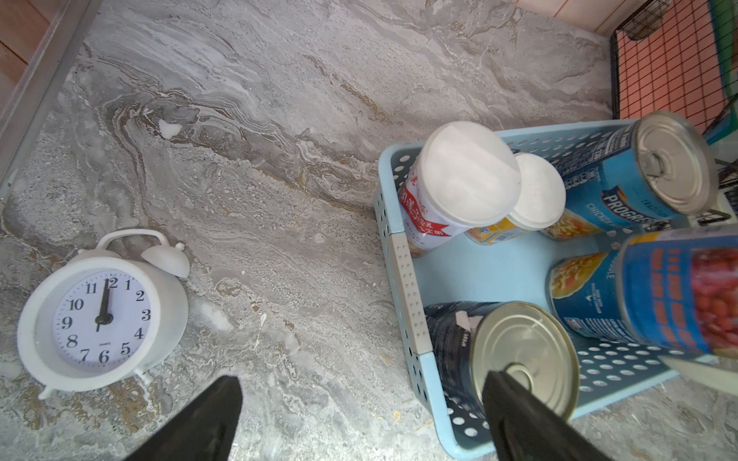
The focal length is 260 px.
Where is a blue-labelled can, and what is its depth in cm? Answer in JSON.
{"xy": [644, 178], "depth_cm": 19.5}
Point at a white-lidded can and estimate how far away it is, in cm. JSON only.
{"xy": [459, 191], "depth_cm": 15.4}
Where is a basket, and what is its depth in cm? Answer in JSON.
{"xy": [470, 271], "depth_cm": 27.6}
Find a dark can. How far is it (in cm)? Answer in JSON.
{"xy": [485, 337], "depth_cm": 15.4}
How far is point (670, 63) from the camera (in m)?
0.316
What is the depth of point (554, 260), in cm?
29.6
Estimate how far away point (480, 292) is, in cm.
27.3
